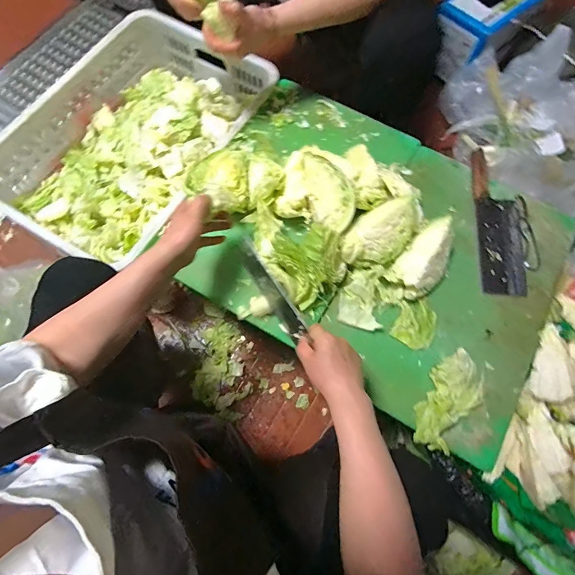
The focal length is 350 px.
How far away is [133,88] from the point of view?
930 mm

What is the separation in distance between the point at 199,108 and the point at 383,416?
2.870ft

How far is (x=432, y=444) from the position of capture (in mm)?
563

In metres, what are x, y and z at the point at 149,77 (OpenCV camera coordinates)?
(-0.377, -0.577, 0.969)

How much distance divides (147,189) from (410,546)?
0.836 metres

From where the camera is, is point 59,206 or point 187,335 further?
point 187,335

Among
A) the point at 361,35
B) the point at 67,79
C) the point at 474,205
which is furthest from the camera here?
the point at 361,35

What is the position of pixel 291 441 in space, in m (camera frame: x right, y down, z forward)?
(0.009, 0.379, 0.870)

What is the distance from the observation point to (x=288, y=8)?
2.163ft

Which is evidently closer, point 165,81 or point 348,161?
point 348,161

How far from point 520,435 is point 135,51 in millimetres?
1260

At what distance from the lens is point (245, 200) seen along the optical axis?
2.272 feet

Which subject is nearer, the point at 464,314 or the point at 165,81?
the point at 464,314

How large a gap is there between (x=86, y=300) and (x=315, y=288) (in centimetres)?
34.9

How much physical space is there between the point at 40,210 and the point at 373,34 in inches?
43.01

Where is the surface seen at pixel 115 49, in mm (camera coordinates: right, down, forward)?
(-441, -609, 903)

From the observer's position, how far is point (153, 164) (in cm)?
82.5

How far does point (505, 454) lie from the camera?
616 millimetres

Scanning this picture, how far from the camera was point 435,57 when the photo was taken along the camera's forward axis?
118.3cm

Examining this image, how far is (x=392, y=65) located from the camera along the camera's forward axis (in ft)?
4.002

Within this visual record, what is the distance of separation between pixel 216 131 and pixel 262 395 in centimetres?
68.3

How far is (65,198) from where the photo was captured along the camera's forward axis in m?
0.814

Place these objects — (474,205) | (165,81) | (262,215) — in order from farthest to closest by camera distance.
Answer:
(165,81)
(474,205)
(262,215)
